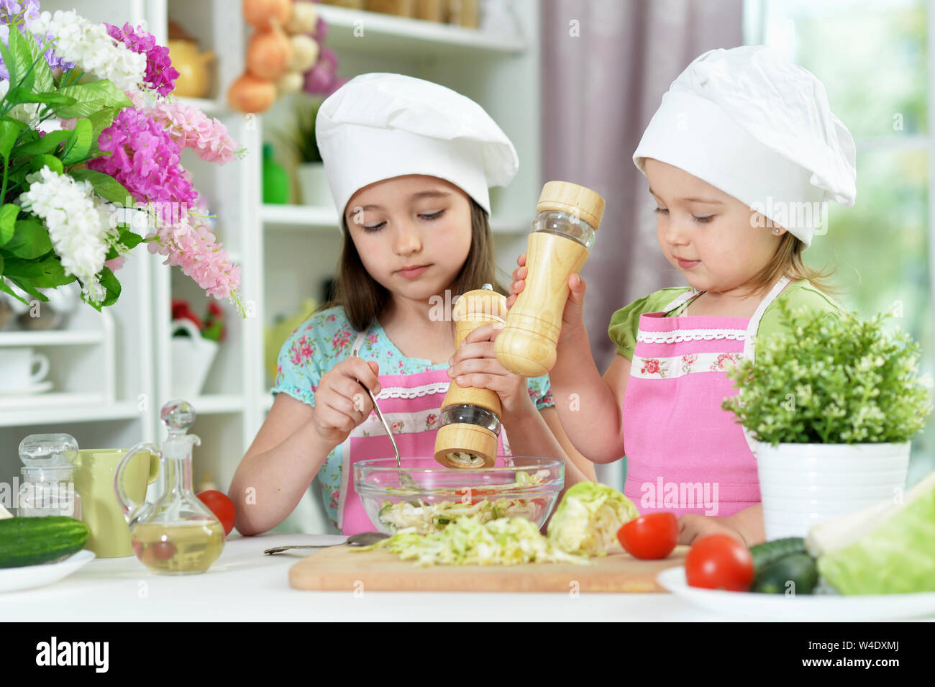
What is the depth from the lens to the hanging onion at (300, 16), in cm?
240.0
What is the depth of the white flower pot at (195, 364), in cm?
234.4
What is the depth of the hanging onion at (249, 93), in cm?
233.6
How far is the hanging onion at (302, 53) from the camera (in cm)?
240.8
